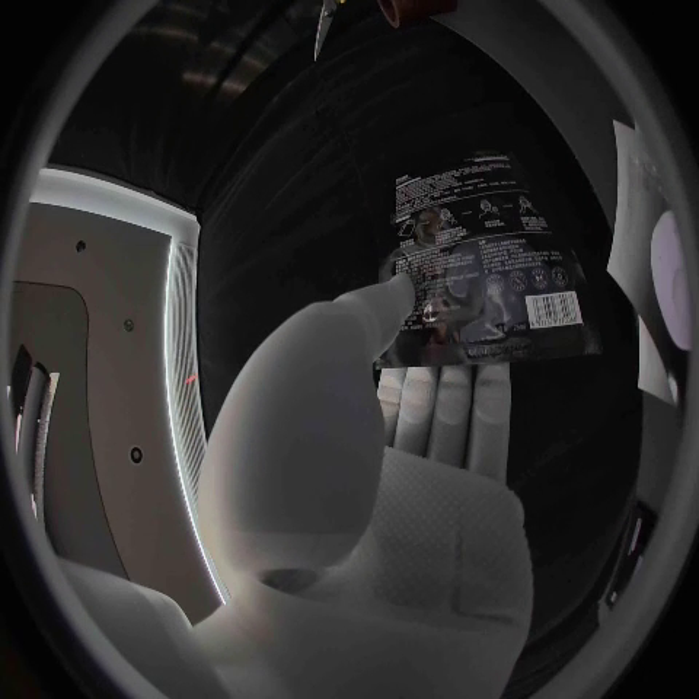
Quick one: depth of the spot at pixel (319, 134)?
=> It's 25.6 inches away.
Do you think the spot at pixel (457, 146) or the spot at pixel (191, 460) is closer to the camera?
=> The spot at pixel (457, 146), it seems.
Please determine how far apart the spot at pixel (259, 208) and the spot at pixel (457, 146) are.
=> Approximately 33.4 inches.
Estimate the distance between the camera and the spot at pixel (283, 252).
=> About 27.9 inches.
